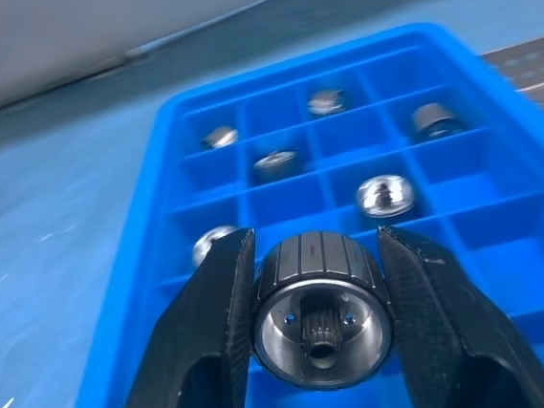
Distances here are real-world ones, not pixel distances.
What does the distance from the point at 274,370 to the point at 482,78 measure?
0.672 ft

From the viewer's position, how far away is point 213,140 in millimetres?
283

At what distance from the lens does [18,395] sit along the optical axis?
22.1 centimetres

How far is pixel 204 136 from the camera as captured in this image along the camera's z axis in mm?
302

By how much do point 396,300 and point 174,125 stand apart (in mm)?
238

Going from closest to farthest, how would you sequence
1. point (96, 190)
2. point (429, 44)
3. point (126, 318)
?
point (126, 318)
point (429, 44)
point (96, 190)

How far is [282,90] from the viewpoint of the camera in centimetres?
29.6

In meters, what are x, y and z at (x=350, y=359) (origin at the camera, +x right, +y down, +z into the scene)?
(0.017, 0.035, 0.082)

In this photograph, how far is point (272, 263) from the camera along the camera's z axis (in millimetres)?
91

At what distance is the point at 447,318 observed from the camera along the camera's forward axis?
0.196 feet

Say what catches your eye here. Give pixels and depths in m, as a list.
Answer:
- roller [322,308]: 0.081 m

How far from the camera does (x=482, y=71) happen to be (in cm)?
21.6

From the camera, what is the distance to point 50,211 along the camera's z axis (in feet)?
1.18

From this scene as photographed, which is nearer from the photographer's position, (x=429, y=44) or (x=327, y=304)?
(x=327, y=304)

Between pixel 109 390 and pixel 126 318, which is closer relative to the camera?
pixel 109 390

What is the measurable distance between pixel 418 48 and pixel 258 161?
146 mm

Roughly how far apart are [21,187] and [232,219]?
0.31 metres

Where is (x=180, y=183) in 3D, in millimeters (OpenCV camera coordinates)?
(-62, -13, 255)
